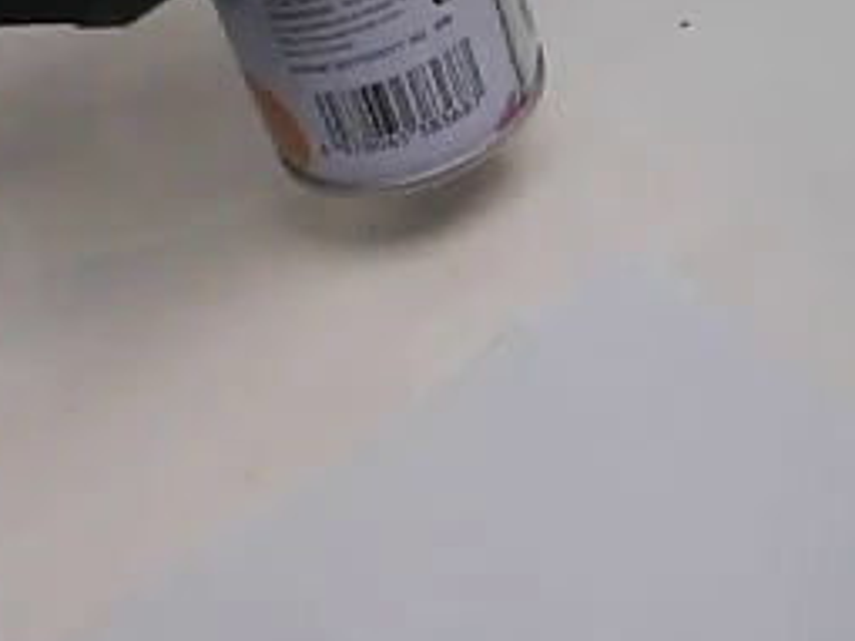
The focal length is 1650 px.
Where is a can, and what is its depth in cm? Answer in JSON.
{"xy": [387, 35], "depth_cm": 32.8}
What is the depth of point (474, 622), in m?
0.287
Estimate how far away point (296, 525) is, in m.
0.322
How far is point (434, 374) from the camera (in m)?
0.340
